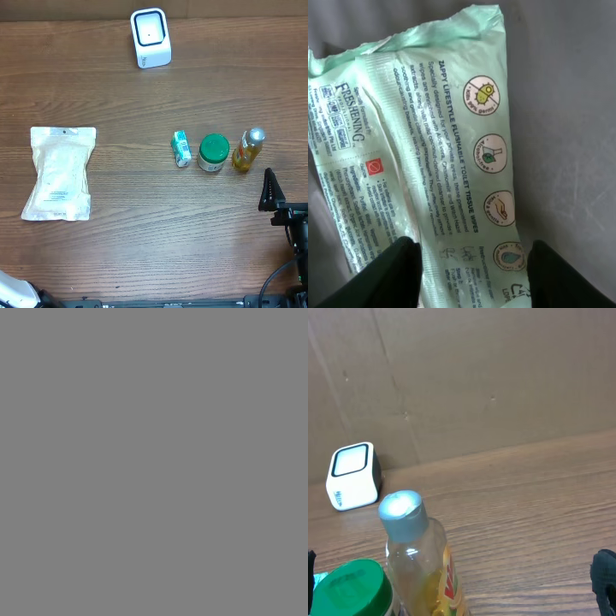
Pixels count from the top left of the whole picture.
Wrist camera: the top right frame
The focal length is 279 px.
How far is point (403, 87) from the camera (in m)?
0.09
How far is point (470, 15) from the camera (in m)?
0.10
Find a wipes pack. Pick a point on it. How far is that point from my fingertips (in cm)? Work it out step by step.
Where the fingertips would meet: pixel (469, 252), depth ≈ 9.5 cm
Wipes pack: pixel (421, 146), depth ≈ 9.8 cm
Ahead = object depth - fingertip depth = 9.8 - 9.5 = 0.3 cm
Right of the fingertips ≈ -1.7 cm
Down from the fingertips ≈ -3.6 cm
Total distance = √(ahead² + right² + down²) = √(0.3² + (-1.7)² + (-3.6)²) = 4.0 cm
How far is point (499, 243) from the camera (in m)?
0.10
